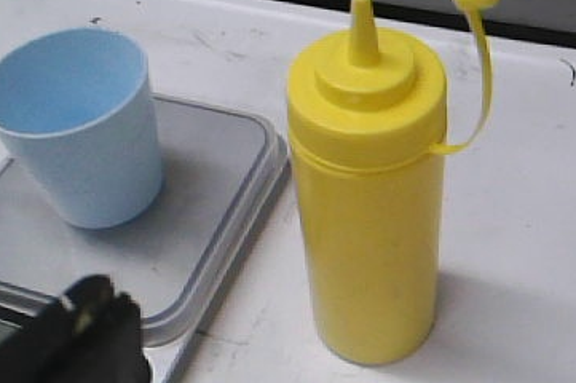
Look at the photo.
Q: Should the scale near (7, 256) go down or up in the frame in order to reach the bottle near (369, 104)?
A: Up.
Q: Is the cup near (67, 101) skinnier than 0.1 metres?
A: Yes.
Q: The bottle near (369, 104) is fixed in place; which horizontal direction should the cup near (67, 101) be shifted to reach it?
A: Right.
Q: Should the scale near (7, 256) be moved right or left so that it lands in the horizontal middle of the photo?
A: Right.
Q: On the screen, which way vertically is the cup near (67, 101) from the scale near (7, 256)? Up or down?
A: Up.
